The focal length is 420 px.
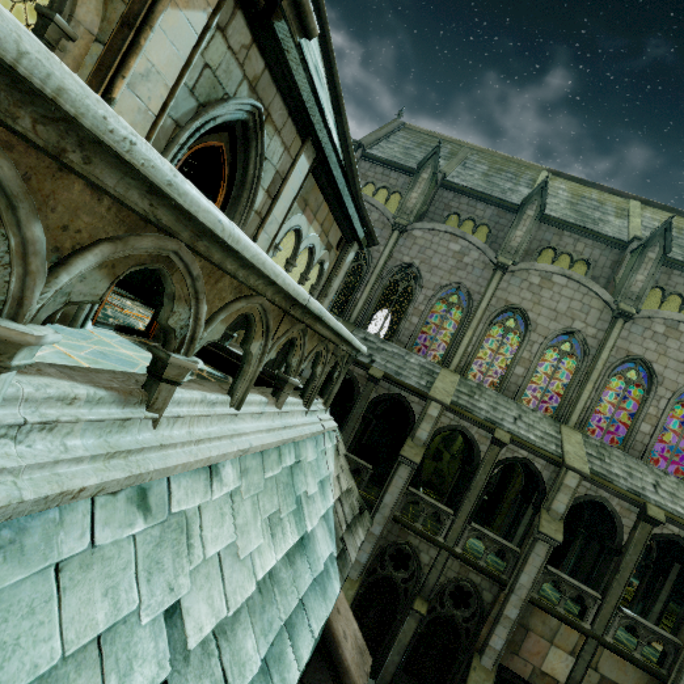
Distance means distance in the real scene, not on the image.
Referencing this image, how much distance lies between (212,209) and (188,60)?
3263mm

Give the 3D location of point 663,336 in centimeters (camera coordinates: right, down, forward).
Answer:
(1534, -30, 2049)

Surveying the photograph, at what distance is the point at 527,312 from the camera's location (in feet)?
71.7

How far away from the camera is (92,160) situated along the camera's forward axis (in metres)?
1.29

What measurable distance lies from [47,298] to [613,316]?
78.4 feet

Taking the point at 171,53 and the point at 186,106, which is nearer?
the point at 171,53

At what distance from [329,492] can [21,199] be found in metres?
4.85

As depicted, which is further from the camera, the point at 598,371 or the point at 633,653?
the point at 598,371

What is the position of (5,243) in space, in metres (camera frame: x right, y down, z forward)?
(-0.99, -0.29, 1.21)

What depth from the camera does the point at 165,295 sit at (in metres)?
1.98

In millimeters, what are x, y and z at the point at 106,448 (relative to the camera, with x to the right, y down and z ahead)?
(-1060, 479, 1859)

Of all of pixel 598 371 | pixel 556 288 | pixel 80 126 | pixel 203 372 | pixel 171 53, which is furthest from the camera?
pixel 556 288

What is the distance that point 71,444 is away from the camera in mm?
1706

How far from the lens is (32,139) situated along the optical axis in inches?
43.6

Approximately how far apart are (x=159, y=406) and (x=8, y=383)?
0.88 meters

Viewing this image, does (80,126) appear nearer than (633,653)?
Yes

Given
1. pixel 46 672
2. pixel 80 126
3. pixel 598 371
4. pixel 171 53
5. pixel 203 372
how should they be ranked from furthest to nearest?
pixel 598 371, pixel 203 372, pixel 171 53, pixel 46 672, pixel 80 126

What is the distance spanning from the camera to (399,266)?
23.5m

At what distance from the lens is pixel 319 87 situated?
8.09 metres

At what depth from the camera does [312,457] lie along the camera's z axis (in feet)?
16.0

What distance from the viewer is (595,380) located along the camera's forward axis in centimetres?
2039

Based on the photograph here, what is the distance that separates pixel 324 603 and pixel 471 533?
1597cm

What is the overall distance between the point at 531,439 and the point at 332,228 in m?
14.0
